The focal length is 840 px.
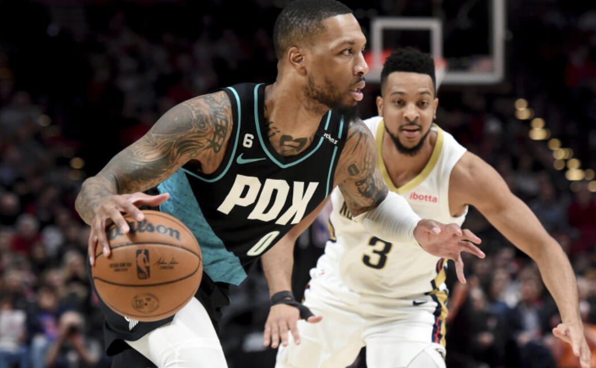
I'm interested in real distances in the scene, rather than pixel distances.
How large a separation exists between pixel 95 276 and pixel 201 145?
27.6 inches

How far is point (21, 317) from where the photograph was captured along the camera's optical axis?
31.0ft

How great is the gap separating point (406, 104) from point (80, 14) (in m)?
14.0

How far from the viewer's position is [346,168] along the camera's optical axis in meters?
3.88

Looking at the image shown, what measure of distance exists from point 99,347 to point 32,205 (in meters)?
3.45

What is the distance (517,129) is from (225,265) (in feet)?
39.6

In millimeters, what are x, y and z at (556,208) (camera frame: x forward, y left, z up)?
(13076, -4035, -383)

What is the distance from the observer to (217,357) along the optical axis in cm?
327

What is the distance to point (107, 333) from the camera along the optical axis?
3.51 meters

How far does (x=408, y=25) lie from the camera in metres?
10.1

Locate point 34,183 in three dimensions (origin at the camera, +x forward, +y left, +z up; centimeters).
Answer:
(1237, 390, 1)

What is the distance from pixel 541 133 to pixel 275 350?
9.31 metres

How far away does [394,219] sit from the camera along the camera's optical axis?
3.93m

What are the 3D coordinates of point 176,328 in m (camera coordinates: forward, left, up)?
(3.33, 0.49, -0.58)

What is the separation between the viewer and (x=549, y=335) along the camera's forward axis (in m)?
9.83

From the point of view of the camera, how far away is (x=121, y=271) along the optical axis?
287cm

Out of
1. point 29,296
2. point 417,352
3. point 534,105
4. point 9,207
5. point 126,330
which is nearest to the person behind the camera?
point 126,330

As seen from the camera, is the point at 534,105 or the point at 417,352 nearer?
the point at 417,352

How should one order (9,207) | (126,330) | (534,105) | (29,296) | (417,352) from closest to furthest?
(126,330) → (417,352) → (29,296) → (9,207) → (534,105)

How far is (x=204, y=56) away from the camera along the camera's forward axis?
1584 centimetres

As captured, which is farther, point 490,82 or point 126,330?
point 490,82

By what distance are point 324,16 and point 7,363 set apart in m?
7.26

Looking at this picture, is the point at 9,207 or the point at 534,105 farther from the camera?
the point at 534,105
